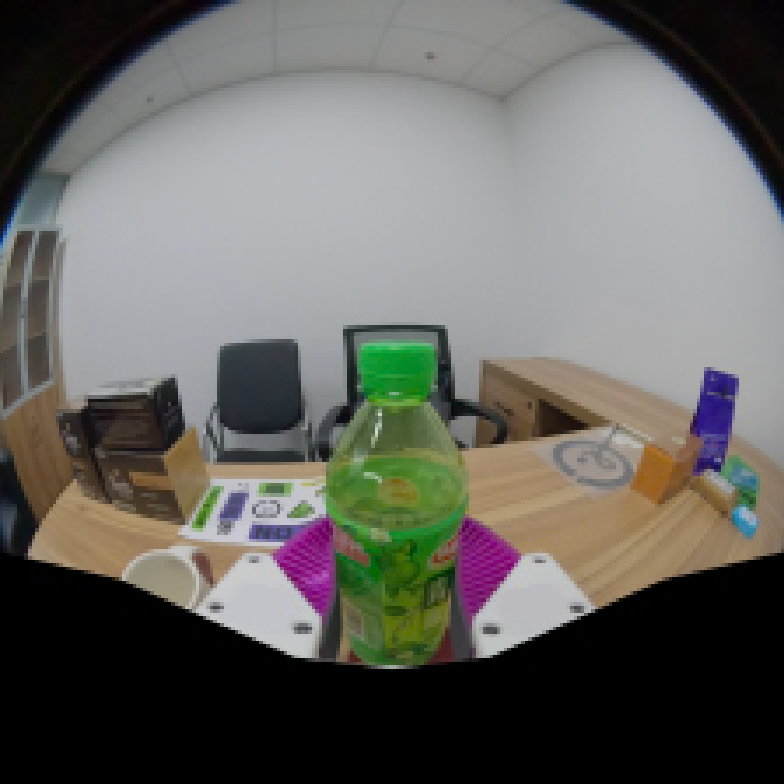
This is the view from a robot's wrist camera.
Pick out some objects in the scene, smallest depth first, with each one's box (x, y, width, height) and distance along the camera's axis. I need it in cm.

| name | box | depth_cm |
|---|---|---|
| white mug | [122, 546, 92, 63] | 14.9 |
| sticker sheet | [178, 480, 148, 66] | 32.3 |
| sticker sheet | [532, 427, 112, 70] | 43.0 |
| wooden cabinet | [476, 360, 112, 88] | 96.2 |
| black office chair | [315, 326, 193, 136] | 112.3 |
| black office chair | [203, 340, 109, 122] | 120.5 |

